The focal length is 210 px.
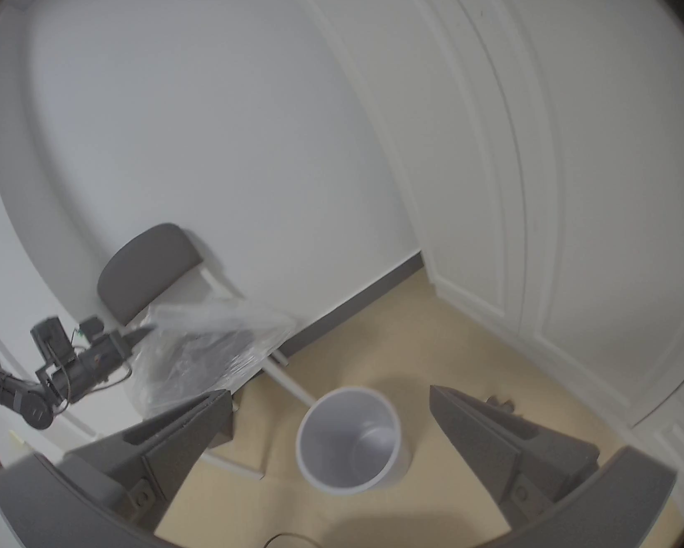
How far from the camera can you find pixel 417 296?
93.0cm

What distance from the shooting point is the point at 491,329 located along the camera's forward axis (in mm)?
626

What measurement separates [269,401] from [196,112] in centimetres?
113.1

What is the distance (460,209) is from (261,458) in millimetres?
997

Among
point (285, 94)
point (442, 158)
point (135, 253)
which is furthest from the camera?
point (285, 94)

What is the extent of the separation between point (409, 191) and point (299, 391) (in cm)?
66.4

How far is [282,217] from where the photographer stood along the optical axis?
2.468ft

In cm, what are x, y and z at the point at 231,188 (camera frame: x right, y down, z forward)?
(-37.4, -29.9, 65.3)

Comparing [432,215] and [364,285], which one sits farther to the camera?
[364,285]

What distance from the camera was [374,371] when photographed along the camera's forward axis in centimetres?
72.3

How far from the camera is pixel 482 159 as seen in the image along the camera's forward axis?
0.331 metres

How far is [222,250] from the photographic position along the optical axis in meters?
0.711

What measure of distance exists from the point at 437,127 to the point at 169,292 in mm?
978

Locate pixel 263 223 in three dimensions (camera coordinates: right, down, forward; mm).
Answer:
(-282, -185, 735)

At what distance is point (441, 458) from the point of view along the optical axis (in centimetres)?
40.7

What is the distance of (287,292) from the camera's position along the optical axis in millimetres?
858

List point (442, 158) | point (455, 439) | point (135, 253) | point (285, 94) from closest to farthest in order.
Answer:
point (455, 439)
point (442, 158)
point (135, 253)
point (285, 94)

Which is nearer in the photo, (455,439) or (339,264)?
(455,439)

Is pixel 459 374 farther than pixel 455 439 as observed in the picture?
Yes

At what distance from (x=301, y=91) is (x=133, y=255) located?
0.797 m

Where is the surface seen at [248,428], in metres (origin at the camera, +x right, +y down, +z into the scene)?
(-0.377, 0.635, 0.705)

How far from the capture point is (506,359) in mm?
531

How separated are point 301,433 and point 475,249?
0.605 m
